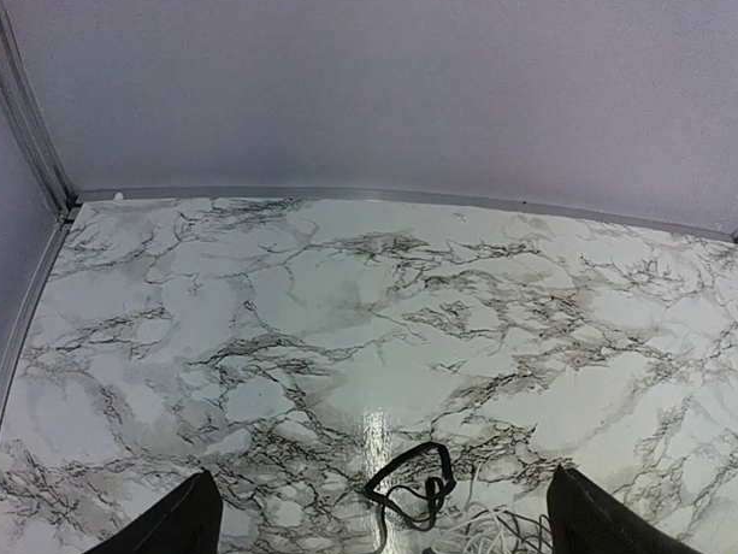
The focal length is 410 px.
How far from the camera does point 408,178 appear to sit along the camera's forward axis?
49.5 cm

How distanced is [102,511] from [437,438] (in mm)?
290

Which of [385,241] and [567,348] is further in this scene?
[385,241]

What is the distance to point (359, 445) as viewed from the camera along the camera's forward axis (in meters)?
0.310

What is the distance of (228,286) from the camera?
0.386m

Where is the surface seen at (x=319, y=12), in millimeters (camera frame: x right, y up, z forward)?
(-48, 249, 327)

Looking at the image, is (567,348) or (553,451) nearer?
(553,451)

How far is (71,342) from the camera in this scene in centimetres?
32.6

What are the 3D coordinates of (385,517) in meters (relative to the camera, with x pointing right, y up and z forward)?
(0.012, -0.185, 0.276)

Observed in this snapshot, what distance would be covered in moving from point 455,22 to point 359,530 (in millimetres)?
454

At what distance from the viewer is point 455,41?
0.353 metres

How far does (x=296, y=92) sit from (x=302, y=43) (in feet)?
0.185

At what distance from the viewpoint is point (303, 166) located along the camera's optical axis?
0.475 metres

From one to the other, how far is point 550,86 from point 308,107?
269mm

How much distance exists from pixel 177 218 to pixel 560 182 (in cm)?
48.9

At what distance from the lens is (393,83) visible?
1.286ft

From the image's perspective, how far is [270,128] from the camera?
0.429 meters

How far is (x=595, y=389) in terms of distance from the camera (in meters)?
0.358

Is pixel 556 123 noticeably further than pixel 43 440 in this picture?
Yes

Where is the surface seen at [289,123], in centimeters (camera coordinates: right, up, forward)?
(-8.9, 17.1, 42.6)

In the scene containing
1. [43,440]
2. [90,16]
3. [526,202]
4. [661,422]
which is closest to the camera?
[43,440]

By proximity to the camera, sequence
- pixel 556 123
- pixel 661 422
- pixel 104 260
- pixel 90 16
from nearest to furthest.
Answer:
pixel 90 16 → pixel 661 422 → pixel 104 260 → pixel 556 123

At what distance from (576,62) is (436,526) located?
0.472 metres
